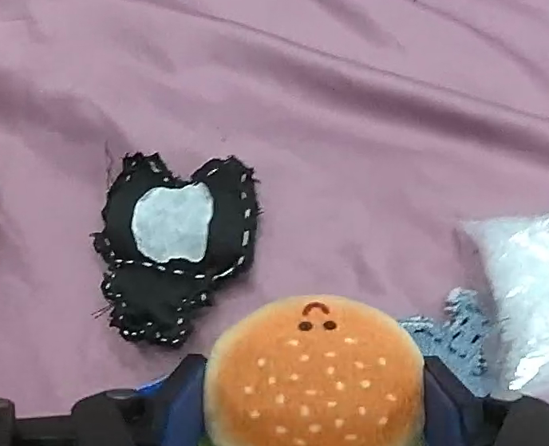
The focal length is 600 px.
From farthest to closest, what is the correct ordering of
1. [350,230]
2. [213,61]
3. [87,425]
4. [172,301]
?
[213,61], [350,230], [172,301], [87,425]

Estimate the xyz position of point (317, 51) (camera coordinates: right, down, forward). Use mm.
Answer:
(17, -70, 234)

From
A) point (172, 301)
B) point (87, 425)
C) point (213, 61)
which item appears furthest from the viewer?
point (213, 61)

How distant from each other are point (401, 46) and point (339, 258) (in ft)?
0.34

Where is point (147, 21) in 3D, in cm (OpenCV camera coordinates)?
(-5.5, -8.6, 24.1)

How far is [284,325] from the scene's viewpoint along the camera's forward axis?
0.443ft

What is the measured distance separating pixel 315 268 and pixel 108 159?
85mm

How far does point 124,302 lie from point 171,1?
0.462 feet

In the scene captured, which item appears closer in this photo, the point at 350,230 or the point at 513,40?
the point at 350,230

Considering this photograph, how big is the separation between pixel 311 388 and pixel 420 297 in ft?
0.26

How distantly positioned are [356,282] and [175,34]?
12.7 cm

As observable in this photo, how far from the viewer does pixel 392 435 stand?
0.399 feet

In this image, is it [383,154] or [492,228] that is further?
[383,154]

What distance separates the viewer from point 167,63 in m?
0.23

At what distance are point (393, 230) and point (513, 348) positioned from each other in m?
0.06

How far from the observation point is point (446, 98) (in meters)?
0.22

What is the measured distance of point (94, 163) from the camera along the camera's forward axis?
0.701 feet

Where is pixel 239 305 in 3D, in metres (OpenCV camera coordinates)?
(-0.011, 0.027, 0.191)

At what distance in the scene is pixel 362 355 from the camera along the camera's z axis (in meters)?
0.13

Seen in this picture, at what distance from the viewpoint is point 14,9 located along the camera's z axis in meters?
0.25

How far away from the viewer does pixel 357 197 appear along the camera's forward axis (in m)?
0.21

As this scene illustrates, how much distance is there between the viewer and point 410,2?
0.26 m
